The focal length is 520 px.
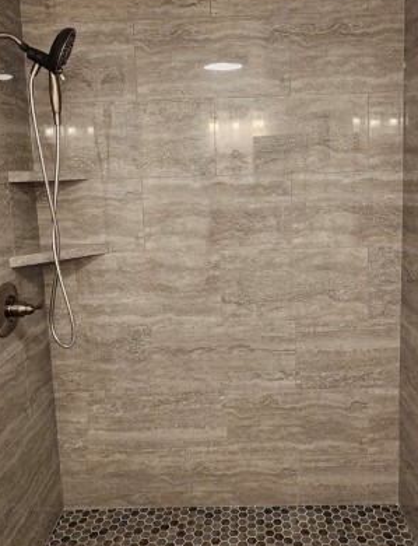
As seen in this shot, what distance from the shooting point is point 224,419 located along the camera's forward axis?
2.30 meters

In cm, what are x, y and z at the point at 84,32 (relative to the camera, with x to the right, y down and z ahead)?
(-49, -96, 207)

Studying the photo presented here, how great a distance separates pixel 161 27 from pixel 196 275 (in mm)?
1003

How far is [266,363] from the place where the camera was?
2237 millimetres

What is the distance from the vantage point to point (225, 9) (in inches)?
79.6

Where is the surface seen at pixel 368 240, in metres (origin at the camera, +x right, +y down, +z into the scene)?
(0.67, -0.14, 2.13)

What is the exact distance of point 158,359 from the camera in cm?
227

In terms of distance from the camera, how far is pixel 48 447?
2.25 m

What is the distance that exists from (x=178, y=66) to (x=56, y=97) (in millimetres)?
495

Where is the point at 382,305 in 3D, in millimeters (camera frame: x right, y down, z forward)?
(738, 140, 2168)

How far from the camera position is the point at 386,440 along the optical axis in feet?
7.42

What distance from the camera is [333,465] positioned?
2.30m

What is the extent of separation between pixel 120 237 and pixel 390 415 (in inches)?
55.1

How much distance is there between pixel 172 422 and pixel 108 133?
127 cm

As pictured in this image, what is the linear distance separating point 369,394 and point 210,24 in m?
1.67

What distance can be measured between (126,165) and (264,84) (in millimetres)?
650

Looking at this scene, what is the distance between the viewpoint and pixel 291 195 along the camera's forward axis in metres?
2.12

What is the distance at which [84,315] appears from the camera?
2.26 metres
